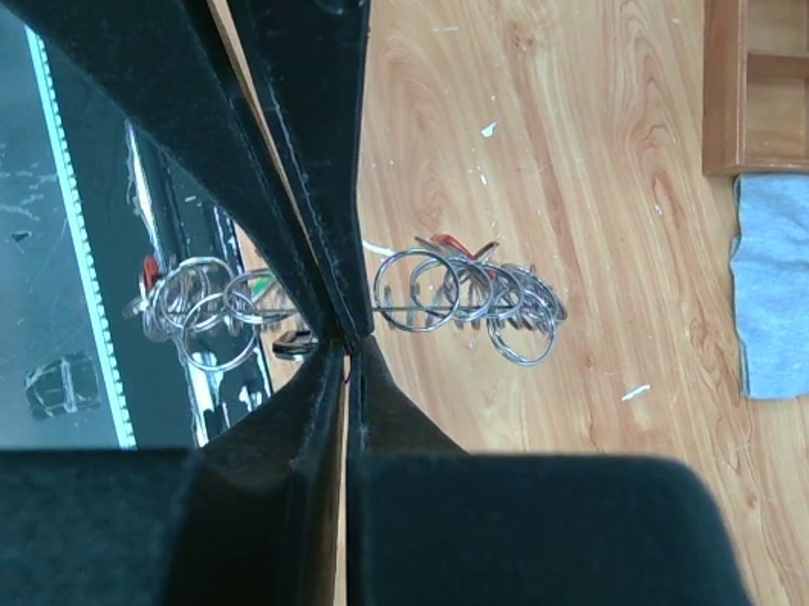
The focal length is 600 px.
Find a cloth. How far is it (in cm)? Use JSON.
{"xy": [802, 245], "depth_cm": 48.3}
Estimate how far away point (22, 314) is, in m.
0.484
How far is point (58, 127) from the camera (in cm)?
48.9
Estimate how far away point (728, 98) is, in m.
0.474
